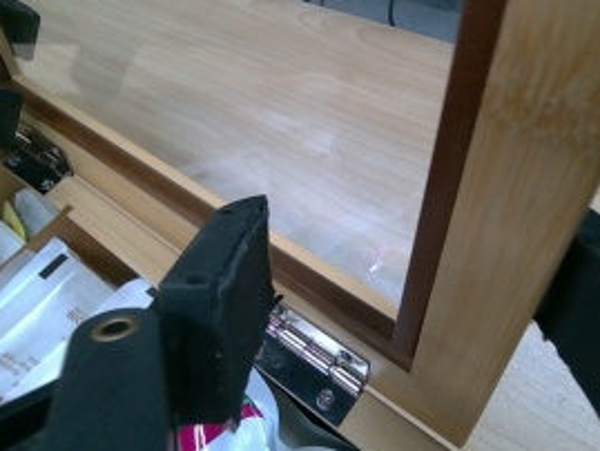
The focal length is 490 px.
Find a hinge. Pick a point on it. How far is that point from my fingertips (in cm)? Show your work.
Where the fingertips would meet: pixel (394, 231), depth ≈ 11.2 cm
Hinge: pixel (313, 367), depth ≈ 13.1 cm
Ahead = object depth − fingertip depth = 13.1 − 11.2 = 1.9 cm
Right of the fingertips ≈ -2.0 cm
Down from the fingertips ≈ 3.8 cm
Straight-line distance = √(ahead² + right² + down²) = √(1.9² + (-2.0)² + 3.8²) = 4.7 cm
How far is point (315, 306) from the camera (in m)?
0.126
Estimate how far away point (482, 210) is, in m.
0.076
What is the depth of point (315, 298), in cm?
12.5
